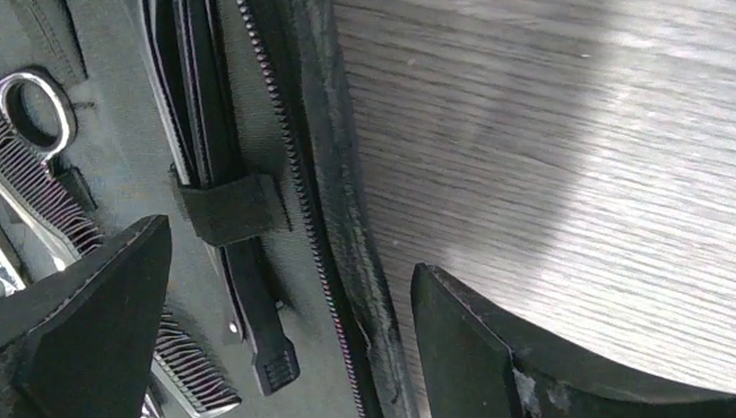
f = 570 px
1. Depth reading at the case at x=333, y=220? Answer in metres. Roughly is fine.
0.13 metres
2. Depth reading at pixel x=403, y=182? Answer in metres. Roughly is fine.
0.16 metres
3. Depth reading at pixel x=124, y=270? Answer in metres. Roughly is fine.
0.12 metres
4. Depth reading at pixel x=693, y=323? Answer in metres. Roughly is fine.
0.16 metres
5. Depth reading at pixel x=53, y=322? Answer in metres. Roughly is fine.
0.09 metres
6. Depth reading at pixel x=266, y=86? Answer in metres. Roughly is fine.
0.12 metres
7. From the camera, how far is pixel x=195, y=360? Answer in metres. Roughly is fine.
0.20 metres
